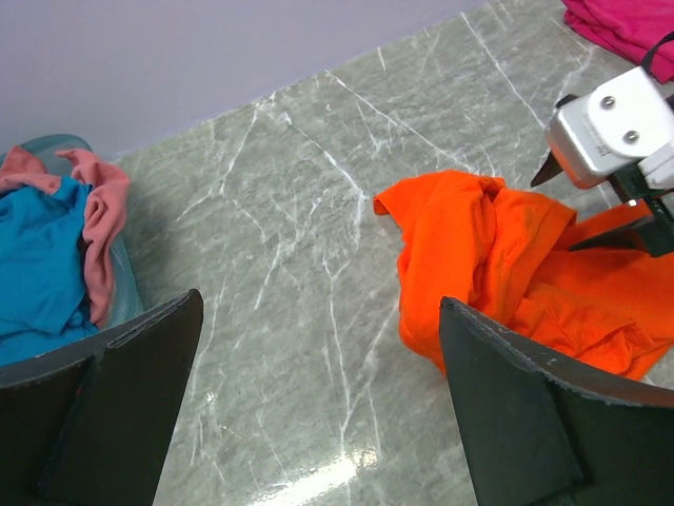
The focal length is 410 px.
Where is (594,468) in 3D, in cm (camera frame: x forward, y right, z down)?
(6.2, 3.9, 3.2)

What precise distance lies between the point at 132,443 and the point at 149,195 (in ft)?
1.651

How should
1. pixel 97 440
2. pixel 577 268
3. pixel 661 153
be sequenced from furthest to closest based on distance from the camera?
pixel 577 268
pixel 661 153
pixel 97 440

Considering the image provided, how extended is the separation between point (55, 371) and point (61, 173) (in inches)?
20.68

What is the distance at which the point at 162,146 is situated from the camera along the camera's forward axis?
23.56 inches

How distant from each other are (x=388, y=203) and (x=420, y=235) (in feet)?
0.430

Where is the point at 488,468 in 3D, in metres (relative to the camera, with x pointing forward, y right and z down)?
(0.101, 0.038, 0.052)

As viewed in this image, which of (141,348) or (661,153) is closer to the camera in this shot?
(141,348)

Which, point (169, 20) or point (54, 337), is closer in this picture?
point (54, 337)

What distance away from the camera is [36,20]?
463mm

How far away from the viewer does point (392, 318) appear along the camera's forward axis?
39.1 cm

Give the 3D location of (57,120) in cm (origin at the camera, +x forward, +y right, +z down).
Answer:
(54.5, -37.2, -18.0)

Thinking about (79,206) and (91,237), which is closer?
(91,237)

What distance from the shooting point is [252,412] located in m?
0.366

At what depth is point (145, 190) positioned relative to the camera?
552 mm

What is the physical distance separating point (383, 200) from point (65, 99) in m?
0.437

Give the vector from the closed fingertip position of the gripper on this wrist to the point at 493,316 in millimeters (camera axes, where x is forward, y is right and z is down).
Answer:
(134, 115, 24)

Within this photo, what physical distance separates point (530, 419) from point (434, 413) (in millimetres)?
281

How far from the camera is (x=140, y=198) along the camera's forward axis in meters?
0.544

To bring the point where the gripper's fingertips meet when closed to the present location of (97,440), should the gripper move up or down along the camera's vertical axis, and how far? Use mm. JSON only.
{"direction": "down", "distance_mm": 21}

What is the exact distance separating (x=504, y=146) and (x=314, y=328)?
30.9cm

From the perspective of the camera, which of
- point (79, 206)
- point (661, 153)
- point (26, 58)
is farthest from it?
point (26, 58)

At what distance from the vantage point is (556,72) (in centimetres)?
53.9

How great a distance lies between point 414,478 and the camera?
0.316m

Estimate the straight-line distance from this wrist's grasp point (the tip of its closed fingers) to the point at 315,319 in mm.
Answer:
259

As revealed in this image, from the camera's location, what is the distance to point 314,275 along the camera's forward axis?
432 mm

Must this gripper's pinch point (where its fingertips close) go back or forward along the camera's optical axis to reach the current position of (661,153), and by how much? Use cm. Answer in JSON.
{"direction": "forward", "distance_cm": 3.3}
